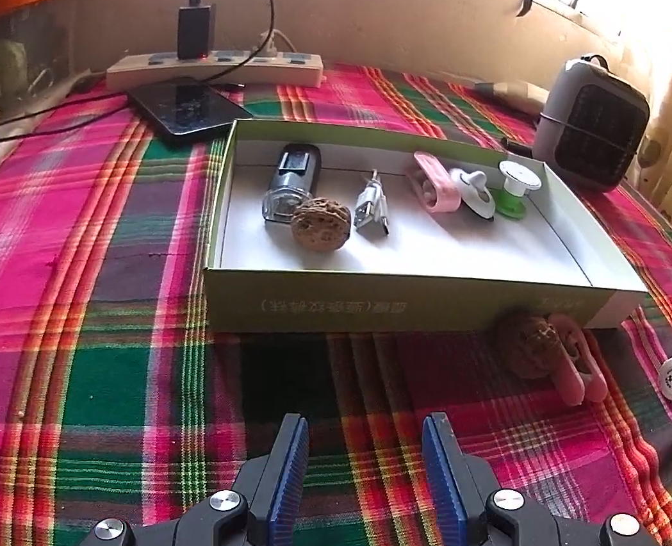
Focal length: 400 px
In terms of distance to the camera, which is greater: the USB plug at (371, 206) or the surface at (143, 346)?

The USB plug at (371, 206)

Point to a phone.

(189, 110)

Is the surface at (528, 464) in excess of 25 cm from the lens? True or false?

False

Please compare the surface at (59, 454) and the surface at (273, 262) and say which is nearer to the camera.

The surface at (59, 454)

7.8 cm — is the walnut at (320, 222) closer than that to the camera? True or false?

False

